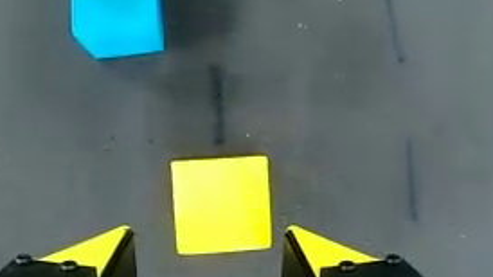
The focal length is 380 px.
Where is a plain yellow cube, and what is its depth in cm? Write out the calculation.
Location: (220, 193)
Endpoints: (175, 208), (269, 202)
Size in pixels = sqrt((269 - 175)^2 + (208 - 202)^2) = 94 px
Actual size ≈ 2.9 cm
Depth = focal length * actual size / size in pixels = 380 * 2.9 / 94 = 11.7 cm
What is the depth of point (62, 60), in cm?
14.9
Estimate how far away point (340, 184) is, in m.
0.15
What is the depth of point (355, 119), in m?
0.15
